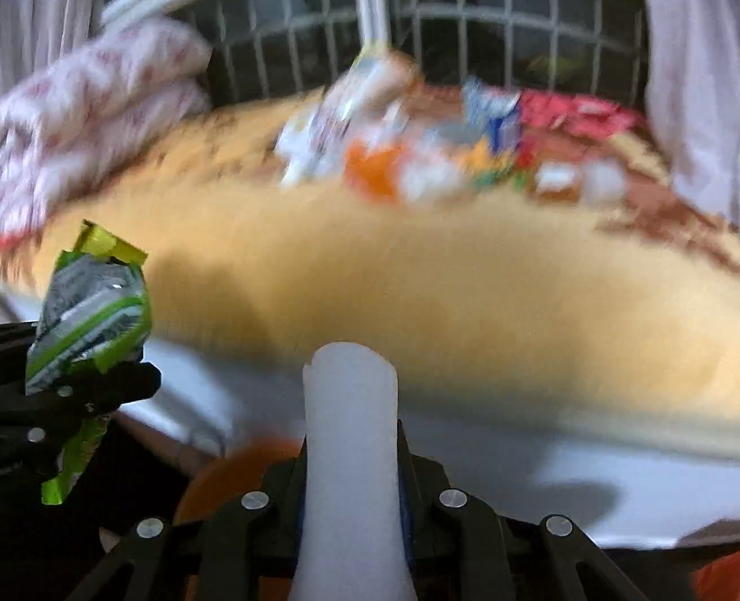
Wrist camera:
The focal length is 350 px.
### Compute the depth of the surface at (331, 326) in camera coordinates.
0.167 meters.

### Which of the surface at (512, 123) and the surface at (476, 547) is at the front, depth-wise?
The surface at (476, 547).

### The surface at (435, 84) is how far from the camera?
0.745 meters.

### Guess how far the surface at (248, 539) is from the lens.
0.059 meters.

### How far back from the lens is the surface at (117, 563)?
0.043 meters.

### Work out how far the surface at (435, 84) is from the surface at (476, 547).
0.923 meters.

### Report the depth value at the surface at (282, 126).
0.496 meters.

